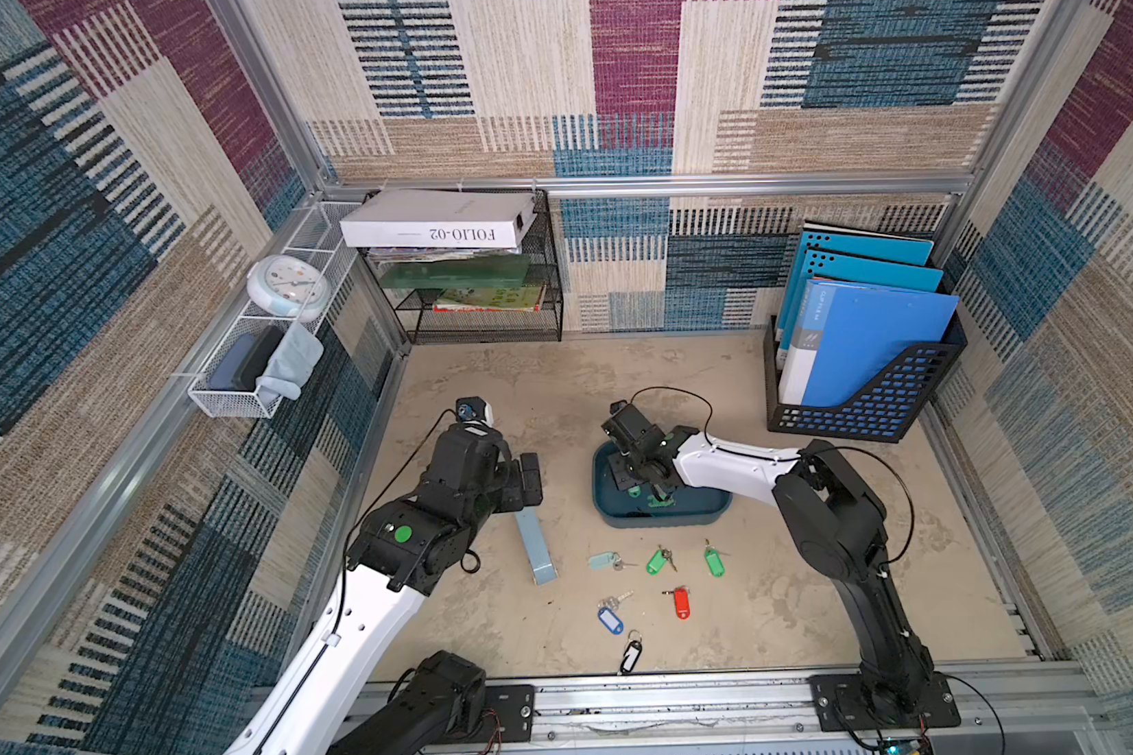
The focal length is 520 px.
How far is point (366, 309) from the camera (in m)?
1.14
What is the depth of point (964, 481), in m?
1.03
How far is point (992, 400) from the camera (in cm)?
96.0
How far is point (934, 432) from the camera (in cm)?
110.4
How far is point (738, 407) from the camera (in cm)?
110.6
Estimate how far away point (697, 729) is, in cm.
74.4
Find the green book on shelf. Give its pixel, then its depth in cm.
(498, 270), 103.4 cm
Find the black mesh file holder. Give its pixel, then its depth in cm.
(882, 411), 97.4 cm
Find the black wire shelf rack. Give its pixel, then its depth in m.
(438, 295), 1.033 m
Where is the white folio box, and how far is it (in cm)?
(457, 217), 83.2 cm
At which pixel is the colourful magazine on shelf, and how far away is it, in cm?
(495, 297), 102.2 cm
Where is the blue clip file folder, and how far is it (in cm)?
(849, 334), 89.1 cm
